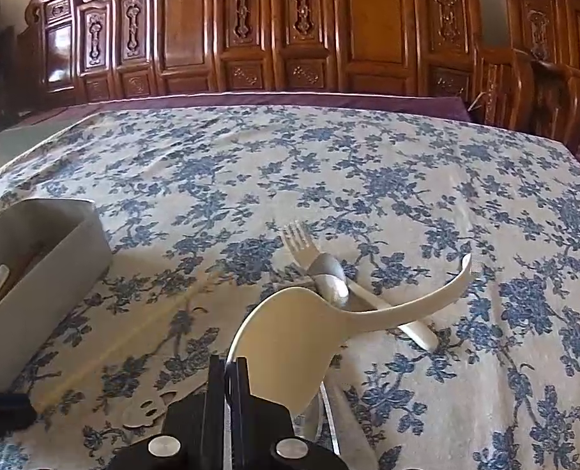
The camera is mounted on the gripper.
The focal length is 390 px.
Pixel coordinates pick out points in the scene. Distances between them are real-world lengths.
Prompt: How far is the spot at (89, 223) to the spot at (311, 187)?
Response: 9.0 inches

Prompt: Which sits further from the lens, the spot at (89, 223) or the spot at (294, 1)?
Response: The spot at (294, 1)

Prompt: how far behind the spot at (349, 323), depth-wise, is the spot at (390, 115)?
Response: 18.8 inches

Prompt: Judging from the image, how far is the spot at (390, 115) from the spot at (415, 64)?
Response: 26.3 inches

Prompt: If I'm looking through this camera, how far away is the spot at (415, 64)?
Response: 45.4 inches

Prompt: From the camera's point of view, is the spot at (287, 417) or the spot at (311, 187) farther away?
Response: The spot at (311, 187)

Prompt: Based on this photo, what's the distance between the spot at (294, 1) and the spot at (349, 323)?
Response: 52.6 inches

